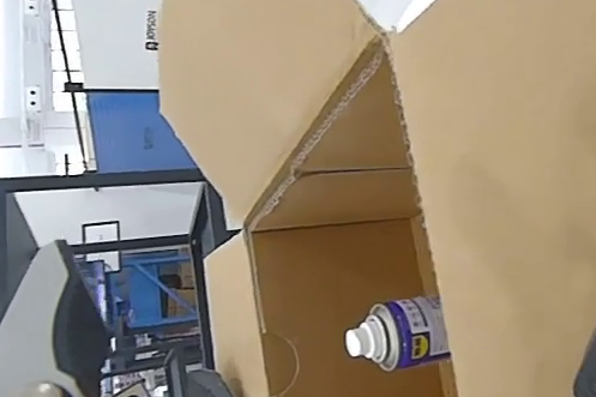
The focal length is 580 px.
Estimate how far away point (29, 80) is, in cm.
501.7
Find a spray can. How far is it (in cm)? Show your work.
Pixel: (404, 334)
Endpoints: (388, 301), (401, 368)
Size in the image = √((401 − 388)² + (368 − 301)²) = 68 px
True size ≈ 4.2 cm
Depth = focal length × true size / size in the image = 580 × 4.2 / 68 = 35.8 cm
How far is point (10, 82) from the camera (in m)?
5.010
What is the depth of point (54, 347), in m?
0.089
